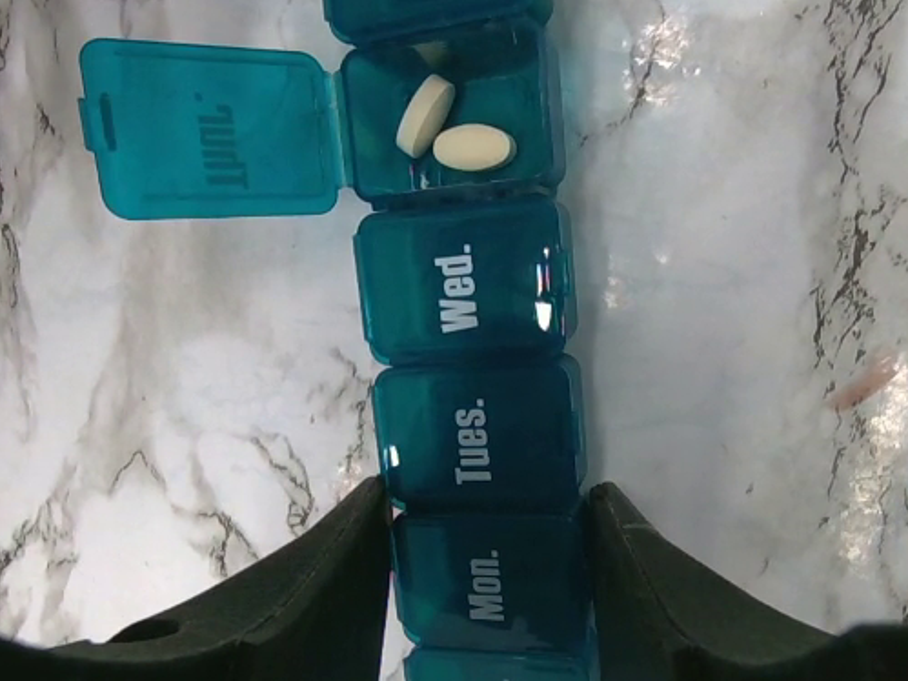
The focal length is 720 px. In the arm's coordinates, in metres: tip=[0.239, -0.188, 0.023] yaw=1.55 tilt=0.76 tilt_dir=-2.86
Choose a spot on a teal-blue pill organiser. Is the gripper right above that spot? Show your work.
Teal-blue pill organiser: at (199, 132)
Going straight down, the gripper lands at: (494, 499)
Offset right in the picture ≈ -0.039 m
Offset up in the picture ≈ 0.068 m
Picture right, in the arm's axes = (cos(yaw), sin(yaw)) = (cos(1.55), sin(1.55)) = (0.021, 1.000)
Picture up, in the arm's axes = (-sin(yaw), cos(yaw)) = (-1.000, 0.021)
Move = offset right · picture right + offset up · picture up = -0.039 · (0.021, 1.000) + 0.068 · (-1.000, 0.021) = (-0.069, -0.038) m
Target = tip + move = (0.239, -0.188) + (-0.069, -0.038) = (0.170, -0.226) m
Length of the move = √((-0.069)² + (-0.038)²) = 0.079 m
Lined up (within 0.02 m)? 0.079 ≥ 0.02, so no
